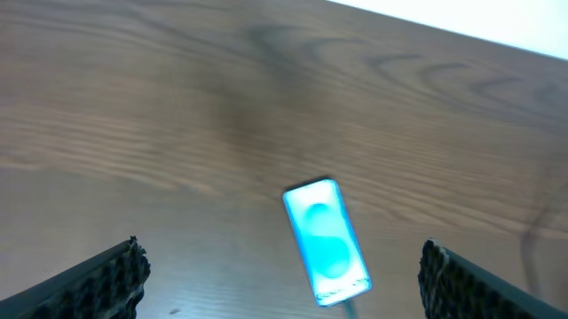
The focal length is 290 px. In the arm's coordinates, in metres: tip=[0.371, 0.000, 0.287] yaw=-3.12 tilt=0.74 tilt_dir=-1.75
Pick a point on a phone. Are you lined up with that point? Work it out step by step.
Phone: pixel (332, 256)
Spot straight below the gripper: (244, 242)
Offset right in the image ~ 0.117 m
Offset up in the image ~ -0.017 m
Image right, in the arm's axes = (cos(yaw), sin(yaw)) = (cos(-3.12), sin(-3.12)) = (-1.000, -0.022)
Image up, in the arm's axes = (-sin(yaw), cos(yaw)) = (0.022, -1.000)
Move = offset right * image right + offset up * image up = 0.117 * (-1.000, -0.022) + (-0.017) * (0.022, -1.000) = (-0.117, 0.014) m
Target = tip + move = (0.371, 0.000) + (-0.117, 0.014) = (0.254, 0.014) m
Length of the move = sqrt((-0.117)**2 + 0.014**2) = 0.118 m
Lined up (within 0.02 m)? 0.118 >= 0.02, so no
